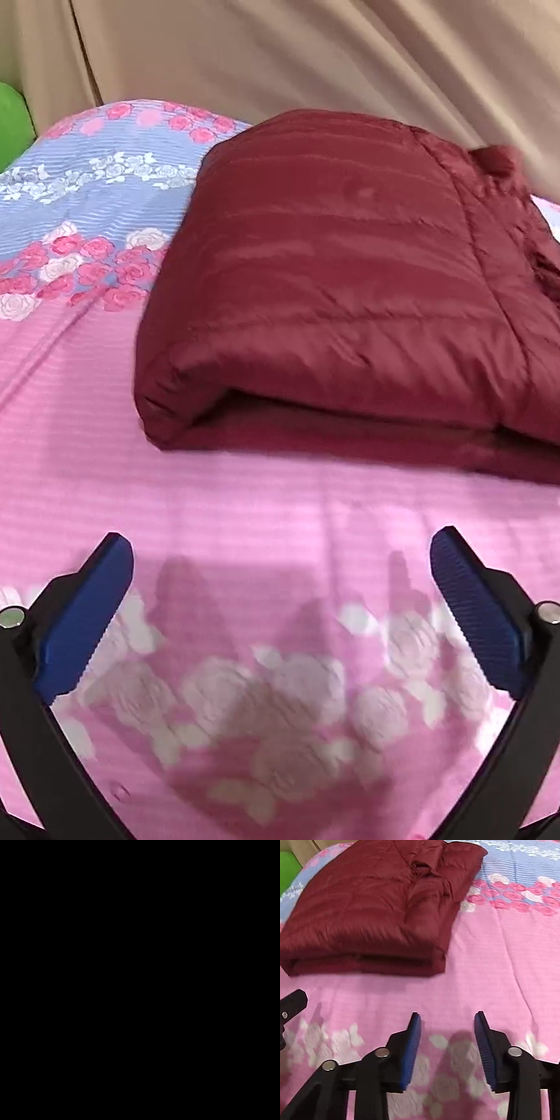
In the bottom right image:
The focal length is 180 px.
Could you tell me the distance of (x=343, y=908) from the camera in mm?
155

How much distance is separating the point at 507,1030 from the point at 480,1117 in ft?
0.224

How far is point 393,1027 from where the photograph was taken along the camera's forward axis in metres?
0.145

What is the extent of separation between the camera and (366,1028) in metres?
0.149

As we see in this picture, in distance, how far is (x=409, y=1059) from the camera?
83 mm

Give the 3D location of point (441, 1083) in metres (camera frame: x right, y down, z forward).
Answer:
(0.013, 0.071, 0.110)

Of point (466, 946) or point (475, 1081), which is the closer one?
point (475, 1081)

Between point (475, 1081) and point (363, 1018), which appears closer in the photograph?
point (475, 1081)

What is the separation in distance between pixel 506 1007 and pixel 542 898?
0.208m

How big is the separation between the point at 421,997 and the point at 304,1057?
13.1 centimetres

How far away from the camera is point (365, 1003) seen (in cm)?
16.7

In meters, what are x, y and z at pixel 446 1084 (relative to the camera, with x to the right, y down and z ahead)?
(0.016, 0.072, 0.109)

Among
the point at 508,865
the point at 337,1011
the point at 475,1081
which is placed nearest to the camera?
the point at 475,1081

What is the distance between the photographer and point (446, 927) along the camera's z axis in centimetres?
16.7

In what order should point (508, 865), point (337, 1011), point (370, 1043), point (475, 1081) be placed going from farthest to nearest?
point (508, 865), point (337, 1011), point (370, 1043), point (475, 1081)

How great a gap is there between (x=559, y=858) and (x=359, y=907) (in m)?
0.460

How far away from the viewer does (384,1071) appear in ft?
0.240

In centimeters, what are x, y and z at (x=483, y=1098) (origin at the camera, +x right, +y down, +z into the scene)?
(3.9, 8.0, 9.6)

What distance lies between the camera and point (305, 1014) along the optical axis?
0.172 m

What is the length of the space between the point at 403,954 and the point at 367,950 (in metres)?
0.034

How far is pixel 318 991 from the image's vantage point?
7.50 inches

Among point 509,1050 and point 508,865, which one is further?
point 508,865

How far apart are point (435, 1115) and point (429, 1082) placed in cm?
2.5
